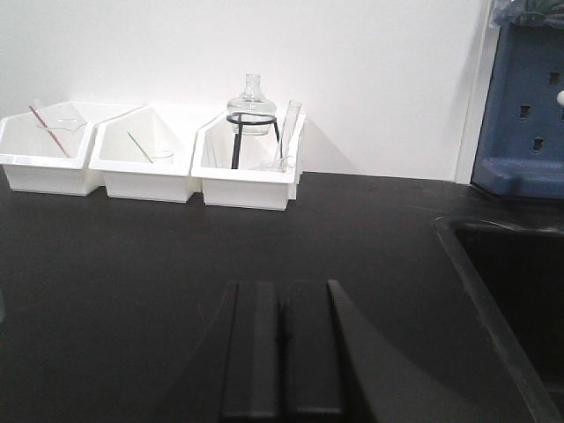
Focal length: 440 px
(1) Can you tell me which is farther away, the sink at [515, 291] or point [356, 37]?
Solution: Of the sink at [515, 291] and point [356, 37], the more remote from the camera is point [356, 37].
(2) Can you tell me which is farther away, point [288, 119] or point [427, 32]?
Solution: Of point [288, 119] and point [427, 32], the more remote from the camera is point [427, 32].
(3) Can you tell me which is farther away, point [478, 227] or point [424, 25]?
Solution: Of point [478, 227] and point [424, 25], the more remote from the camera is point [424, 25].
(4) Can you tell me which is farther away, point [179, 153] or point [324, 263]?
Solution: Of point [179, 153] and point [324, 263], the more remote from the camera is point [179, 153].
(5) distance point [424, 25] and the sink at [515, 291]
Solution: Going straight from point [424, 25] to the sink at [515, 291] covers 0.472m.
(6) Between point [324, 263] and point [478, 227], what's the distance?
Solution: The real-world distance between point [324, 263] and point [478, 227] is approximately 0.280m.
